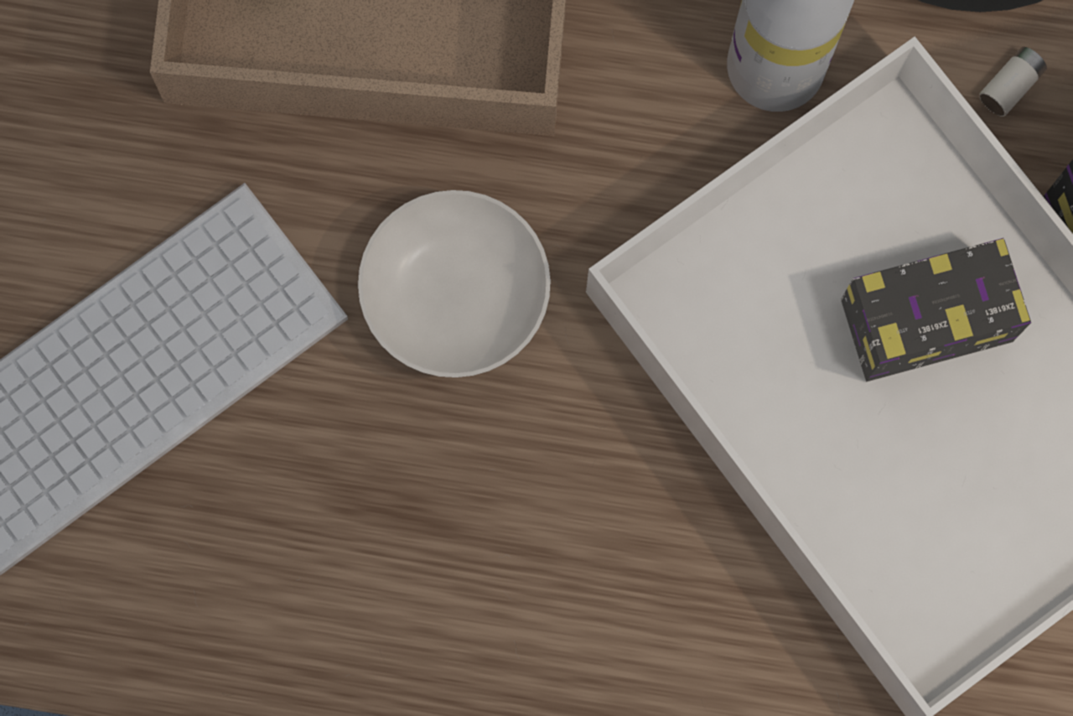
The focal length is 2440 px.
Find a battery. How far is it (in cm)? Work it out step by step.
Position in the image: (1013, 81)
Edges: (988, 109), (1037, 54)
Apparent size = √((1037 - 988)² + (109 - 54)²) = 74 px
Physical size ≈ 5.5 cm
Distance = focal length · physical size / apparent size = 2440 · 5.5 / 74 = 181.4 cm
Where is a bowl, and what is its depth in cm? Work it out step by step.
Position in the image: (453, 283)
Edges: (387, 217), (520, 350)
Apparent size = √((520 - 387)² + (350 - 217)²) = 188 px
Physical size ≈ 14.1 cm
Distance = focal length · physical size / apparent size = 2440 · 14.1 / 188 = 183.0 cm
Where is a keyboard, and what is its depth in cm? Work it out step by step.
Position in the image: (149, 364)
Edges: (72, 307), (174, 446)
Apparent size = √((174 - 72)² + (446 - 307)²) = 172 px
Physical size ≈ 13.1 cm
Distance = focal length · physical size / apparent size = 2440 · 13.1 / 172 = 185.8 cm
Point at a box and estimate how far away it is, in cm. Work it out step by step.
Position in the image: (935, 309)
Edges: (851, 332), (1019, 286)
Apparent size = √((1019 - 851)² + (332 - 286)²) = 174 px
Physical size ≈ 12.7 cm
Distance = focal length · physical size / apparent size = 2440 · 12.7 / 174 = 178.1 cm
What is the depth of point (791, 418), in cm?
182.0
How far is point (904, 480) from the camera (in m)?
1.811
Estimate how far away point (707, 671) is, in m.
1.785
